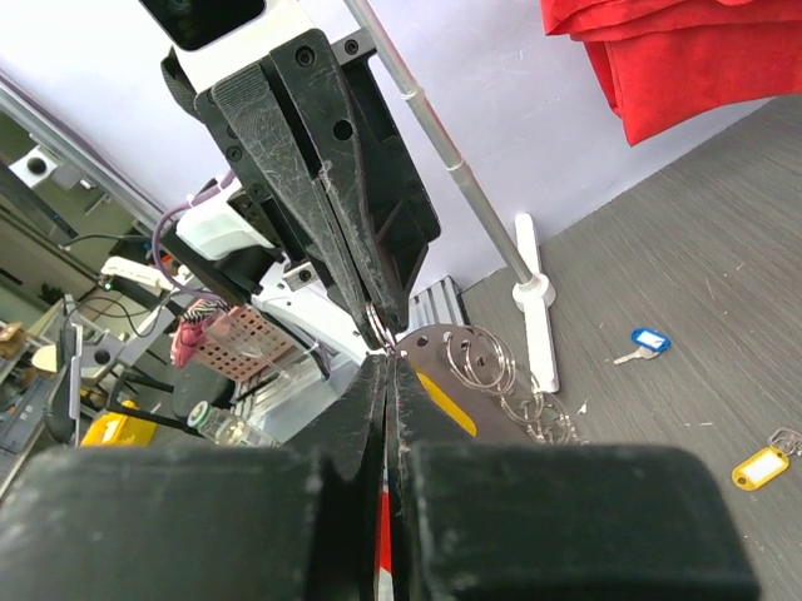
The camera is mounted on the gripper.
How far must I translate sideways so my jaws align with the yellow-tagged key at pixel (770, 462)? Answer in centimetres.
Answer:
33.2 centimetres to the right
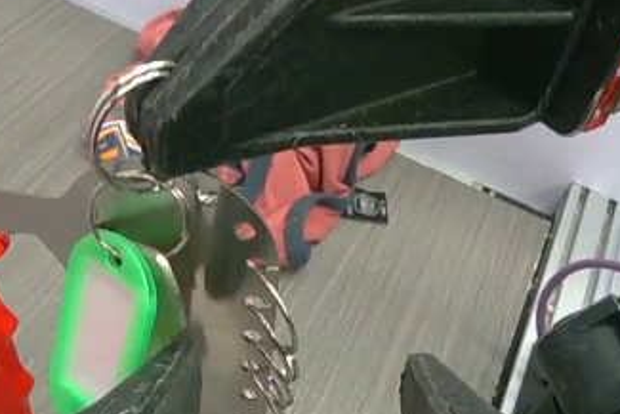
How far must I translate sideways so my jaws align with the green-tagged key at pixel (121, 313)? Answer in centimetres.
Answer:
3.4 centimetres to the left
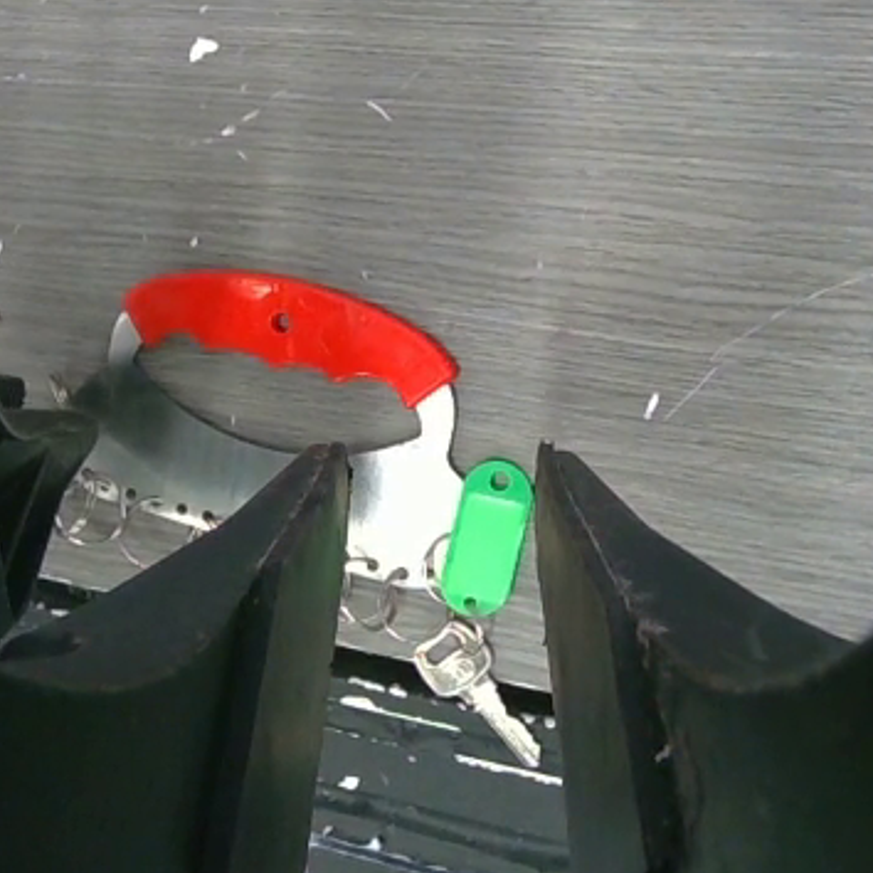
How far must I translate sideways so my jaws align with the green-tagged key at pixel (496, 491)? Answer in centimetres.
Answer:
1.6 centimetres to the right
